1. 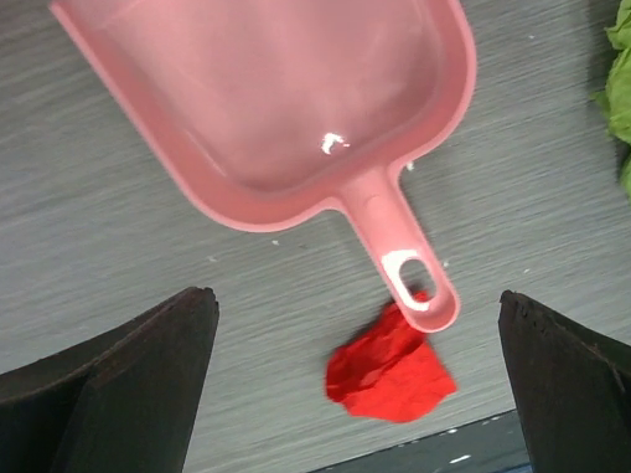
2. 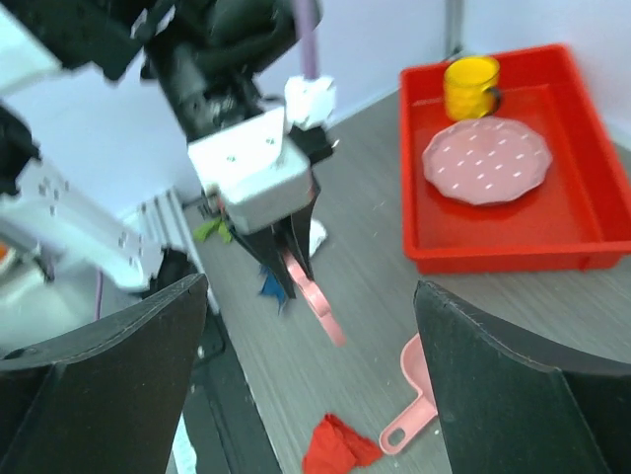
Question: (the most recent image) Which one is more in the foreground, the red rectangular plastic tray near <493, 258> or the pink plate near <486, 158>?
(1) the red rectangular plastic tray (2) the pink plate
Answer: 1

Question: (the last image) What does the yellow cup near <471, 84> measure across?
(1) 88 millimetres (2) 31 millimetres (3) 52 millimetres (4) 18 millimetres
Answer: 1

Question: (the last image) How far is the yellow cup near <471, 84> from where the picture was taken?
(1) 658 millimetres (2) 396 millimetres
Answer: 1

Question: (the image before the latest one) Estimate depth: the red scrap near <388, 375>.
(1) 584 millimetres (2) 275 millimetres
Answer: 2

